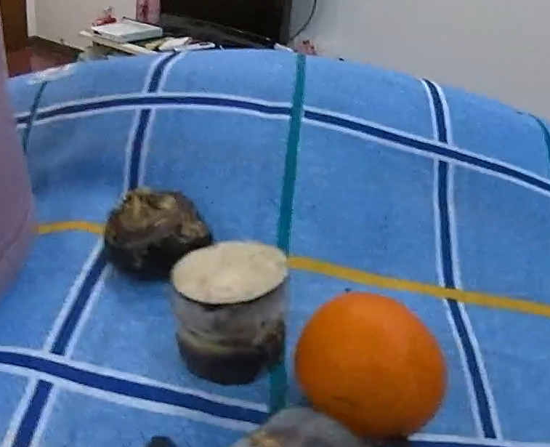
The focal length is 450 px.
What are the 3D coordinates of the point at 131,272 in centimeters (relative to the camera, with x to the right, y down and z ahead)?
(-5.6, 1.7, 16.7)

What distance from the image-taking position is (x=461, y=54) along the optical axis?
1238 millimetres

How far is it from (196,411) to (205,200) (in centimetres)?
10.5

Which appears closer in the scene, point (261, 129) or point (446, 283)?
point (446, 283)

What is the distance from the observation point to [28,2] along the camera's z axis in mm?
3301

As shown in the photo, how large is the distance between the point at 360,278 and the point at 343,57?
1.515 m

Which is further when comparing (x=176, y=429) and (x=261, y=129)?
(x=261, y=129)

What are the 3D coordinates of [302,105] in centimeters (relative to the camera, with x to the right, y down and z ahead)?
(1.4, -6.2, 22.7)

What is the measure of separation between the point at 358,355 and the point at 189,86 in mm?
175

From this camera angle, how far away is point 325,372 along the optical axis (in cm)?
11.0

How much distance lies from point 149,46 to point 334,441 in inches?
76.42

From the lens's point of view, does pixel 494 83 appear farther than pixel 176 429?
Yes

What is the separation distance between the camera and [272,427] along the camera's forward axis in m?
0.096

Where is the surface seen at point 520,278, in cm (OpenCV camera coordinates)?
(12.5, 2.2, 20.2)

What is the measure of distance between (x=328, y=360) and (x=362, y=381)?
0.035ft

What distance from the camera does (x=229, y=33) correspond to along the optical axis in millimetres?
1686

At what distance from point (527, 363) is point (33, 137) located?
0.282 m

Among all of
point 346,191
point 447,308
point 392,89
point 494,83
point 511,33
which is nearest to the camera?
point 447,308

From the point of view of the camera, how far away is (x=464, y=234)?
0.210 meters

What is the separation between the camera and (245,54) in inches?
9.85

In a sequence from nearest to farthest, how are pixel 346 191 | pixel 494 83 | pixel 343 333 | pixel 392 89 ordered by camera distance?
pixel 343 333
pixel 346 191
pixel 392 89
pixel 494 83

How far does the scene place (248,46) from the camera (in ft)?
5.269

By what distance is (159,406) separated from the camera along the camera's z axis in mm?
126
